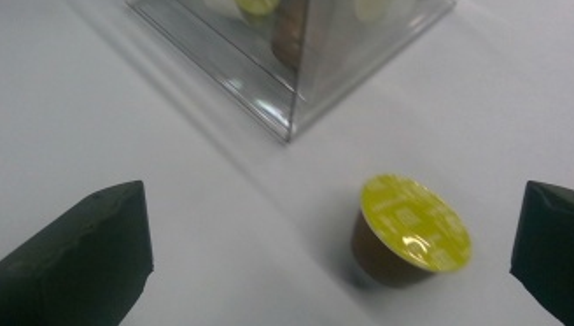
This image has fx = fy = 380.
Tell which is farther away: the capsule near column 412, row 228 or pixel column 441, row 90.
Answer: pixel column 441, row 90
